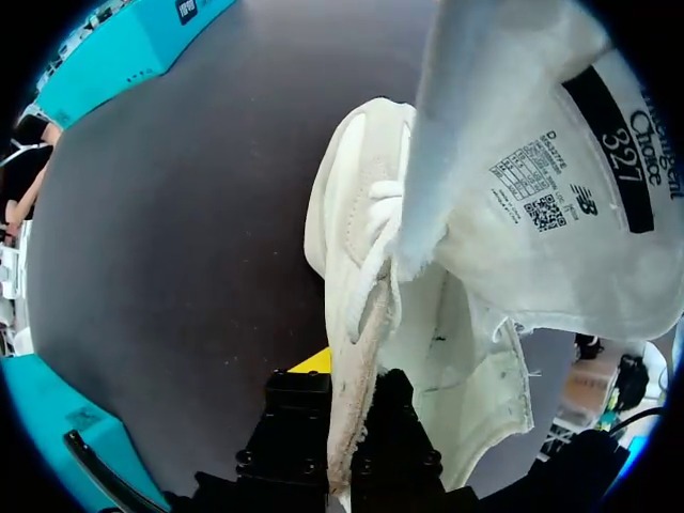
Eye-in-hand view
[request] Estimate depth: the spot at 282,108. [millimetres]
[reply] about 160 millimetres
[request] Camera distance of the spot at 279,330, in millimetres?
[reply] about 144 millimetres
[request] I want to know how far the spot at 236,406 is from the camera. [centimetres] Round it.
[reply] about 13 centimetres
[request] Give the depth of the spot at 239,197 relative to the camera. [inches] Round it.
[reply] about 6 inches
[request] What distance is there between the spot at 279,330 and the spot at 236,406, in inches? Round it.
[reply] about 3 inches
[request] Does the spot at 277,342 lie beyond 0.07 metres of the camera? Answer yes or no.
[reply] yes
